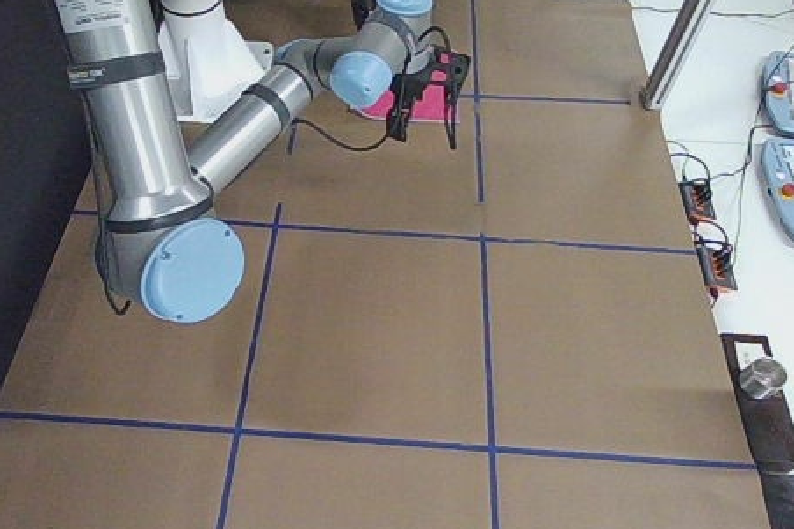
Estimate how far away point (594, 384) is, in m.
1.070
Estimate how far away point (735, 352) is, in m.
1.138
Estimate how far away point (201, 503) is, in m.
0.961
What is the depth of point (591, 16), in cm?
163.2
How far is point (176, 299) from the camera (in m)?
0.665
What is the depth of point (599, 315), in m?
1.145
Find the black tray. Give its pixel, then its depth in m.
(768, 431), 1.061 m
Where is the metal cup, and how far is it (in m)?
(765, 376), 1.096 m
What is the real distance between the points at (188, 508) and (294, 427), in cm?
19.2
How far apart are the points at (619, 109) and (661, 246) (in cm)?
37.5
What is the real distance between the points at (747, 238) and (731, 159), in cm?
23.4
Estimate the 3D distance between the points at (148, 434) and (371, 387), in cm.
36.0
